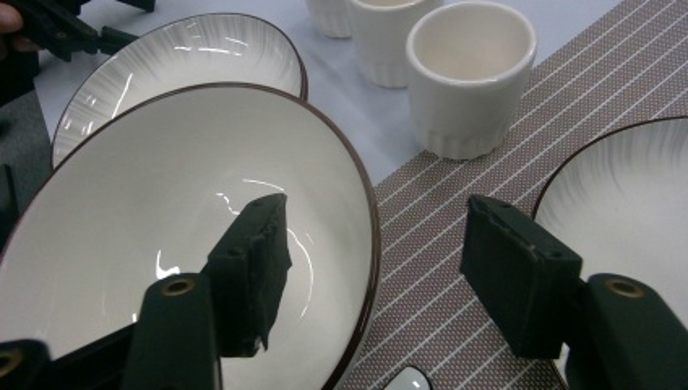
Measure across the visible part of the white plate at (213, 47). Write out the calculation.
Physical size ≈ 17.2 cm
Edge pixels: (66, 107), (292, 45)
Size in pixels = √((292 - 66)² + (107 - 45)²) = 234 px
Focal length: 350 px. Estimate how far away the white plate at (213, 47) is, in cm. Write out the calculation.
Distance from the camera = focal length · physical size / size in pixels = 350 · 17.2 / 234 = 25.7 cm
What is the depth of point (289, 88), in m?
0.242
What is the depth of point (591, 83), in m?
0.234
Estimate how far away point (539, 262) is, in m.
0.068
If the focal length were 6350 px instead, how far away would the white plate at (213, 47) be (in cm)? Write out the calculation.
Distance from the camera = focal length · physical size / size in pixels = 6350 · 17.2 / 234 = 466.8 cm
